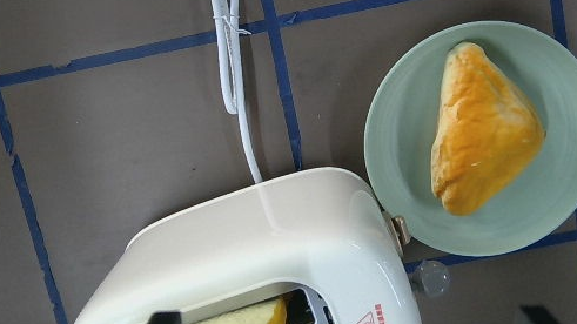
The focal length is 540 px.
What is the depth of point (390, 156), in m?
0.468
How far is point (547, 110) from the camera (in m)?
0.466
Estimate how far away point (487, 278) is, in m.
0.495
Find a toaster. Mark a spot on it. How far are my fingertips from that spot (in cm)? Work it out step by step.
Where the fingertips would meet: pixel (345, 323), depth ≈ 16.0 cm
Toaster: pixel (308, 235), depth ≈ 33.8 cm
Ahead = object depth - fingertip depth = 33.8 - 16.0 = 17.8 cm
Right of the fingertips ≈ -1.1 cm
Down from the fingertips ≈ 1.2 cm
Straight-line distance = √(ahead² + right² + down²) = √(17.8² + (-1.1)² + 1.2²) = 17.9 cm
